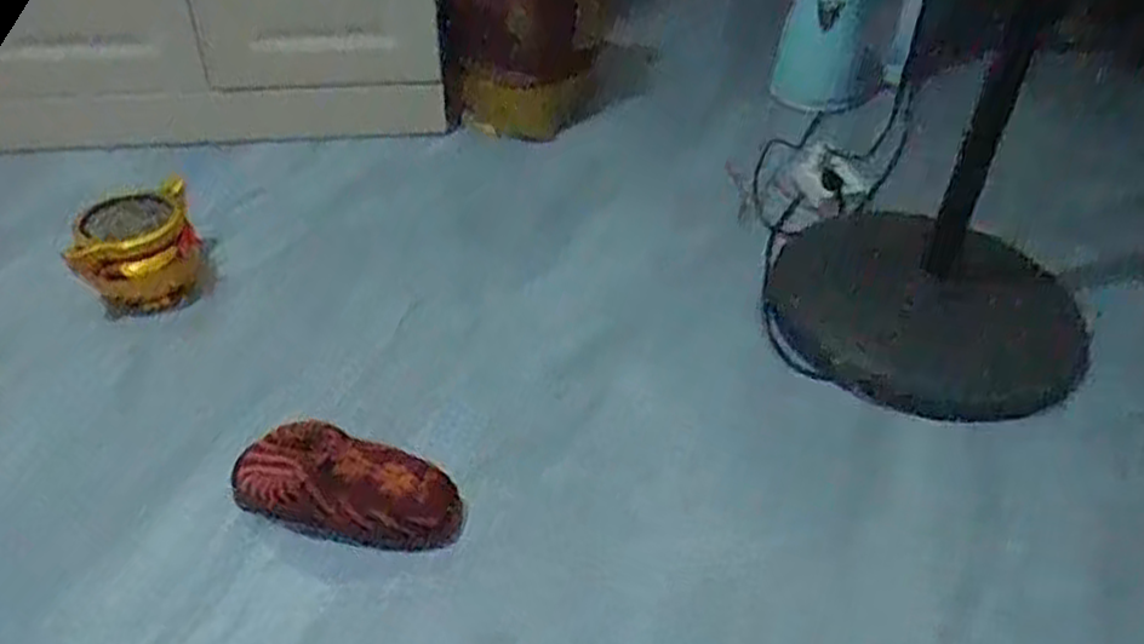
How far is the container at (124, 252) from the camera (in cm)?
129.0
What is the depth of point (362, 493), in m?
0.909
